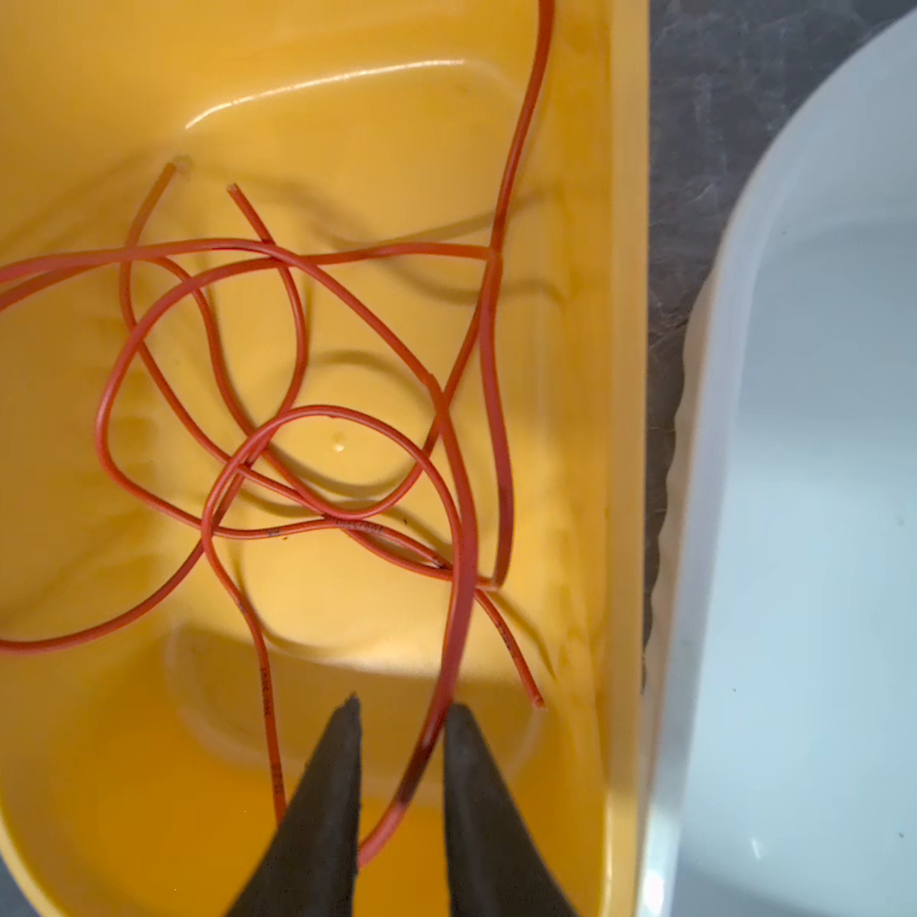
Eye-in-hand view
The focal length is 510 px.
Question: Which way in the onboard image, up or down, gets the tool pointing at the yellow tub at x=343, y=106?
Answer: up

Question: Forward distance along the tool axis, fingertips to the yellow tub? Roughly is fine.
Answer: 13 cm

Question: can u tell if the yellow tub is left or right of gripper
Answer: left

